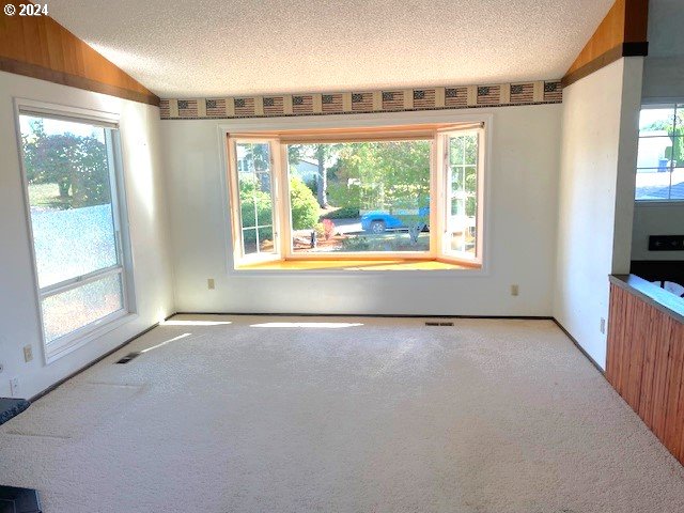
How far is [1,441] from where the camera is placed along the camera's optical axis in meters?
2.80

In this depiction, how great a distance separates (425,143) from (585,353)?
8.51 ft

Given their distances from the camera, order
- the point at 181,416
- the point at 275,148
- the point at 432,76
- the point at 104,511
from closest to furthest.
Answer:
the point at 104,511 → the point at 181,416 → the point at 432,76 → the point at 275,148

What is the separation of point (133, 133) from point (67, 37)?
995 millimetres

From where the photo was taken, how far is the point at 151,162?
4.82m

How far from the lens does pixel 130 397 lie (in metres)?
3.34

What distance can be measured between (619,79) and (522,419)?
87.3 inches

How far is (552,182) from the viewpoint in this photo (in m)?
4.62

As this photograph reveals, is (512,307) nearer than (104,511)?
No

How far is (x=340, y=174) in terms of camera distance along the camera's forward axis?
548 centimetres

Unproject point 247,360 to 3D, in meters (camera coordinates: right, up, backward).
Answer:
(-0.75, -0.83, -3.95)

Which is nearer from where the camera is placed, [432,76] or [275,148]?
[432,76]

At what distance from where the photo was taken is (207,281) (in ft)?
17.2

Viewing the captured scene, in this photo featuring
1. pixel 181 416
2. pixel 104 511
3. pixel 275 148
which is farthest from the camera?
pixel 275 148

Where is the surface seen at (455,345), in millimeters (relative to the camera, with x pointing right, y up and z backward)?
(953, -747, -4172)

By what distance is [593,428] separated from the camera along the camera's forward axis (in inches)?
110

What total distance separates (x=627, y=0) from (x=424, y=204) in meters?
2.68

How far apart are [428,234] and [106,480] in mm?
3922

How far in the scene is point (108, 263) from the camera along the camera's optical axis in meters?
4.31

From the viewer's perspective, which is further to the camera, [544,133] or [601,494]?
[544,133]

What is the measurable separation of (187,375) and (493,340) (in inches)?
99.0

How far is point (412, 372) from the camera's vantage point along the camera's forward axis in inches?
143

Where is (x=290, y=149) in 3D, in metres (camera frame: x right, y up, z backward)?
(-0.56, 1.17, -5.41)
